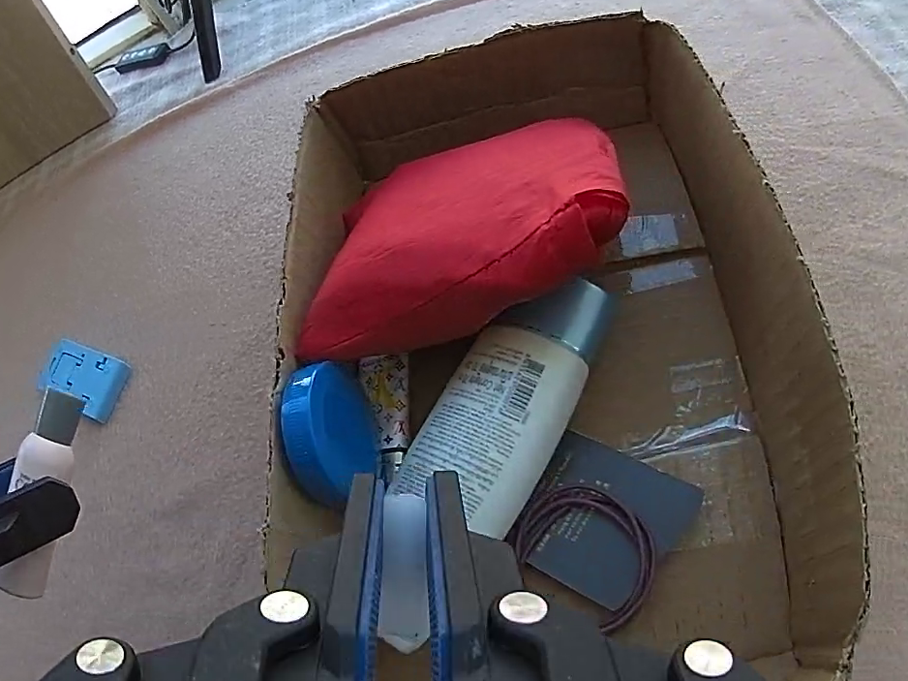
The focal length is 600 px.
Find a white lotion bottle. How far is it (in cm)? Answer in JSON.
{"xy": [499, 417], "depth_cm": 18.9}
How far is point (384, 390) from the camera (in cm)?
23.0
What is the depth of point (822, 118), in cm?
23.3
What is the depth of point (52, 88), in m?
0.422
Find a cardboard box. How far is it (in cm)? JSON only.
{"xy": [628, 73], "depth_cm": 23.9}
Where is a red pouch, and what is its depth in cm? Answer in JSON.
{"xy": [472, 230], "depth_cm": 18.6}
